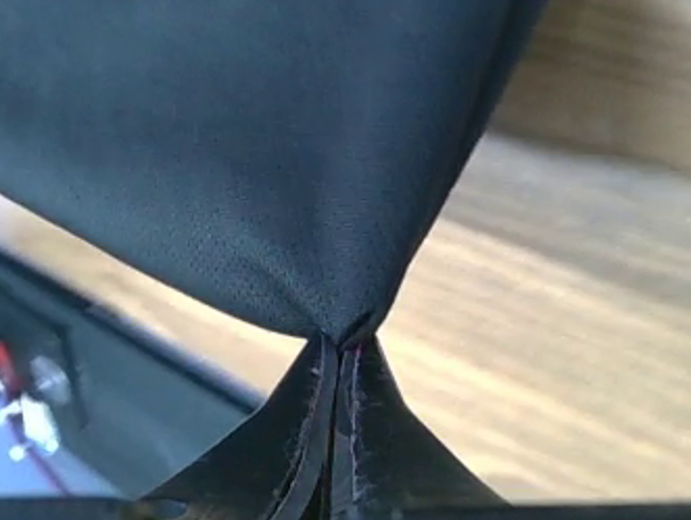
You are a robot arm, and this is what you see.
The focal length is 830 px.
Which is nearer to us in this shot, the cloth near [182, 11] or the spot at pixel [101, 260]?
cloth near [182, 11]
How far away does the spot at pixel [122, 427] sit from the point where this was shot? Use cm. Round it.
43
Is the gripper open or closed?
The gripper is closed, with its fingertips pinched together.
Depth comparison between the spot at pixel [508, 295] and the spot at pixel [253, 362]: which is farther?
spot at pixel [253, 362]
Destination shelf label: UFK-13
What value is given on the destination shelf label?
The destination shelf label is UFK-13.
Depth to the spot at pixel [264, 182], please. Use cm. Round it.
17
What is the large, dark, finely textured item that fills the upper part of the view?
It is a piece of dark fabric.
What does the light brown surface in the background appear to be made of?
Wood or wood-effect material.
